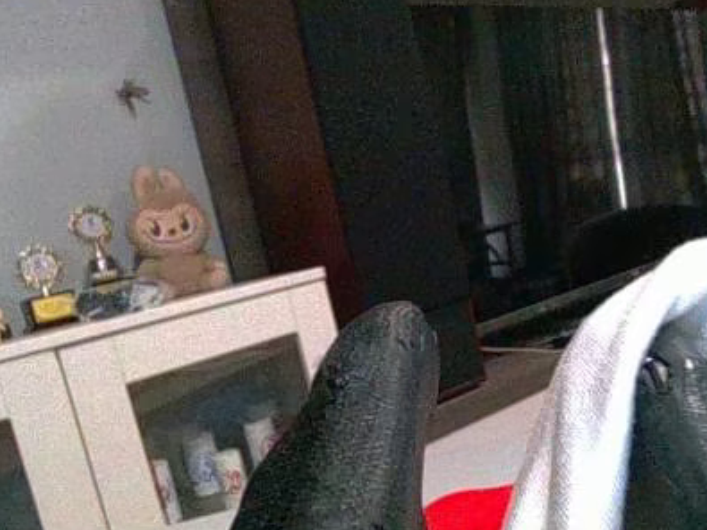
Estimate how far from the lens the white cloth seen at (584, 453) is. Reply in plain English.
That's 0.071m.
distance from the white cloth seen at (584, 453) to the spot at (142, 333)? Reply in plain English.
Close to 0.946m.
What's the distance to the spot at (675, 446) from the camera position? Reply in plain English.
It's 0.063m away.
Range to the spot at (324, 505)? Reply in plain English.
It's roughly 0.061m from the lens.
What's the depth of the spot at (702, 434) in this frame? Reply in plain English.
That's 0.062m.
